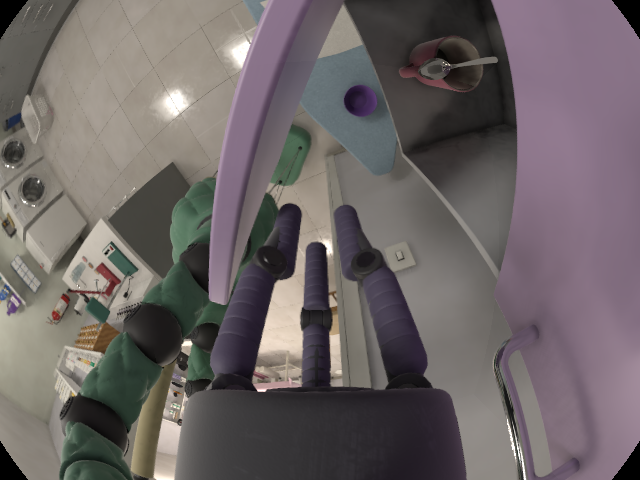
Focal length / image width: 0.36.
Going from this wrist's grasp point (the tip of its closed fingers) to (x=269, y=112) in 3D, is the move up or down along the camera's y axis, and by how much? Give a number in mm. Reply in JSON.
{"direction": "up", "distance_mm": 49}

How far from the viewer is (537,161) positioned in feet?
0.193

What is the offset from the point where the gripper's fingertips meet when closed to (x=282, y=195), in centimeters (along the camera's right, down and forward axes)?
(-31.6, -37.5, 175.5)

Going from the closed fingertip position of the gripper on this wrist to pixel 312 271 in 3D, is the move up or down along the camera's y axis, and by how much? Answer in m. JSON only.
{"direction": "down", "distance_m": 0.019}

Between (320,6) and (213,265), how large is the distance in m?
0.150

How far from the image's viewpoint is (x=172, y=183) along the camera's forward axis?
156.9 cm

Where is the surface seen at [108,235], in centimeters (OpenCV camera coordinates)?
(-130.4, -2.8, 97.5)

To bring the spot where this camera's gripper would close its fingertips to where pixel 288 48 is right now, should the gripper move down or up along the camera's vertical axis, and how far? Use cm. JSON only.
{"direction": "up", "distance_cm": 6.5}

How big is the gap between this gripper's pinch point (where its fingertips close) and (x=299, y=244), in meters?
2.118

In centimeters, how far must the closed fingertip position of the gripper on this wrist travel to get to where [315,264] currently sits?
1.5

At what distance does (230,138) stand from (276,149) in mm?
136

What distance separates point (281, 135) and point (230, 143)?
0.451 ft

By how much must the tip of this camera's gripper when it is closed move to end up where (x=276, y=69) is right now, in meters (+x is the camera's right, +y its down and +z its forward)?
(-0.014, -0.058, -0.067)

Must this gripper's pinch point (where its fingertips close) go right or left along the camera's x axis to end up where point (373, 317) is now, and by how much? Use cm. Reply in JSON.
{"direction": "right", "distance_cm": 2.0}

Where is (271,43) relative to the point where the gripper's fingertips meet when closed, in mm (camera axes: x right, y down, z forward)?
(-15, -66, -74)

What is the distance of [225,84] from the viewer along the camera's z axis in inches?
49.86

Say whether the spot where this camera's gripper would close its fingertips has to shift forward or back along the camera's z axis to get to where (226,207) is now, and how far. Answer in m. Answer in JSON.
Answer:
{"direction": "back", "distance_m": 0.031}

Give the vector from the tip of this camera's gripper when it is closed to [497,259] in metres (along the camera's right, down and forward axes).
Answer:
(0.158, 0.018, 0.028)

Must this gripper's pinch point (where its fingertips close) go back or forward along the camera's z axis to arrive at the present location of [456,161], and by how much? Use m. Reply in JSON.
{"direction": "forward", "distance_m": 0.155}

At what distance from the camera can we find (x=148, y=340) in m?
0.234
